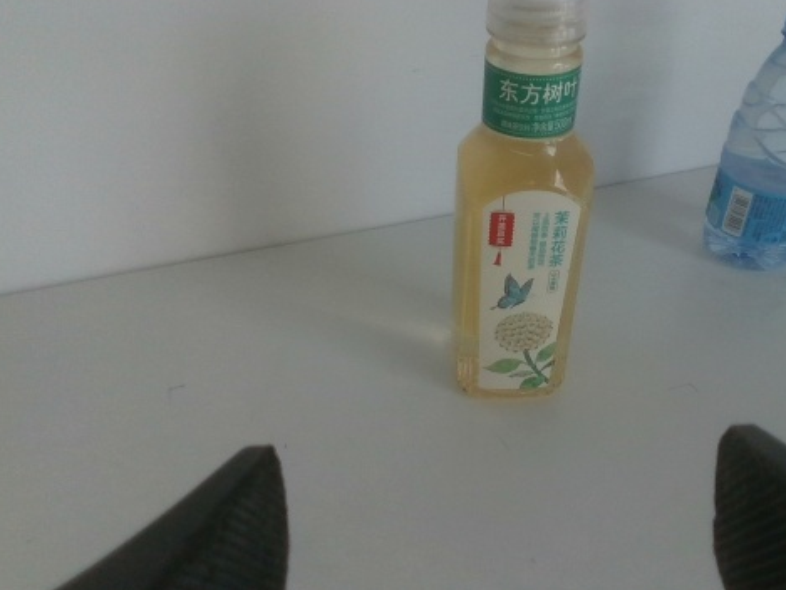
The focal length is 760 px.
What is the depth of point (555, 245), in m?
0.332
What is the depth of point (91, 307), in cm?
44.3
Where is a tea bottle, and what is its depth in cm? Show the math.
Pixel: (522, 213)
Opposite edges: (456, 193), (590, 197)
Size in the image = √((590 − 456)² + (197 − 193)²) = 134 px
True size ≈ 5.8 cm
Distance = focal length × true size ÷ size in the image = 760 × 5.8 ÷ 134 = 32.9 cm
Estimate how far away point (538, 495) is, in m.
0.346
